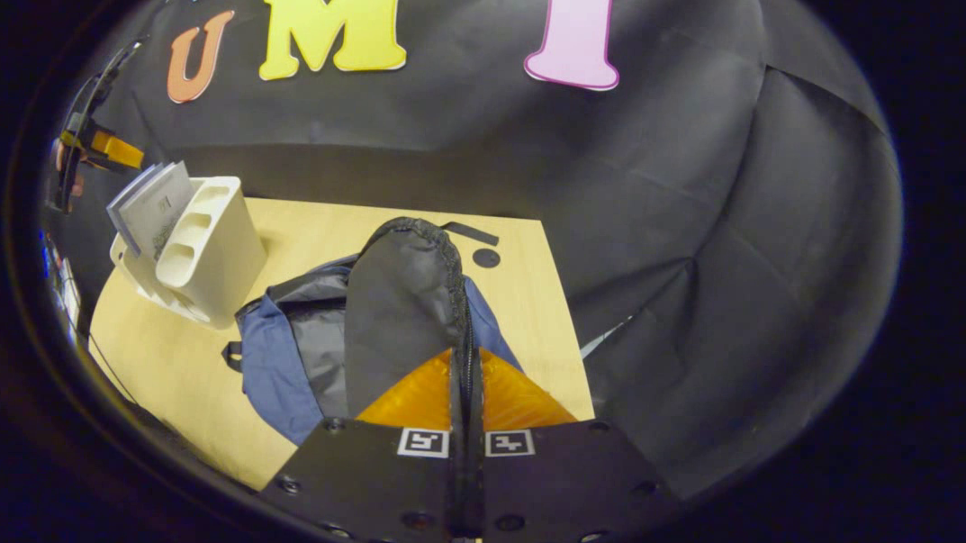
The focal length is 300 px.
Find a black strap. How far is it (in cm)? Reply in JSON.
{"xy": [479, 233], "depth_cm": 65.3}
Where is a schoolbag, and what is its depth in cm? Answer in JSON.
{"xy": [330, 371], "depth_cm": 37.1}
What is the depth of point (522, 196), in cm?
64.3
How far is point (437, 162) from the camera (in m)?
0.582
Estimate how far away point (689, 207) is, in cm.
51.1
